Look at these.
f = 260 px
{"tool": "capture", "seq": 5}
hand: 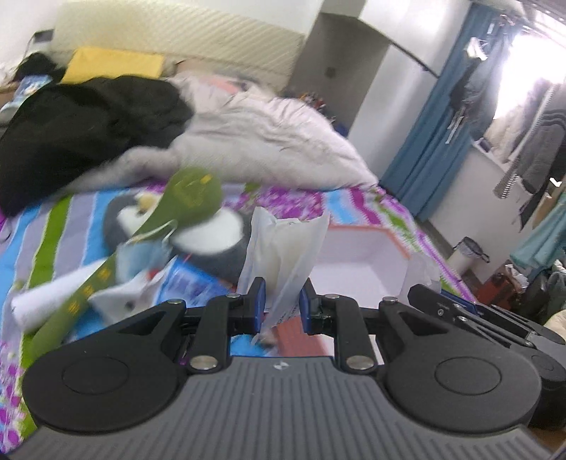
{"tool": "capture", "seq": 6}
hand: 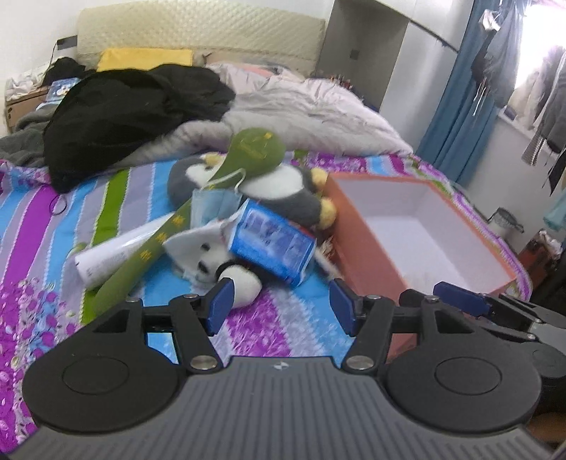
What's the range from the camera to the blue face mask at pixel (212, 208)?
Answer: Around 0.421 metres.
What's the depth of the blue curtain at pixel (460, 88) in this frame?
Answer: About 1.758 metres from the camera.
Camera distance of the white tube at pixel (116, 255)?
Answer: I'd estimate 0.338 metres.
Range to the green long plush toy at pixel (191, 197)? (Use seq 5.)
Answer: Approximately 0.404 metres.
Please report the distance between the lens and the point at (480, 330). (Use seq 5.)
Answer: 0.112 metres from the camera.
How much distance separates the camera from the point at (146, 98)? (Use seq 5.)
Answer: Around 0.730 metres.
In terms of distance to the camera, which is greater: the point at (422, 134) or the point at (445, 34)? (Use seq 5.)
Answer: The point at (422, 134) is further away.
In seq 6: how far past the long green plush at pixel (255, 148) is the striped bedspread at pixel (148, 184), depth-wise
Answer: About 0.069 metres.
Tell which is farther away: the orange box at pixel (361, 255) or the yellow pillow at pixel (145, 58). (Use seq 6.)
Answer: The yellow pillow is farther.
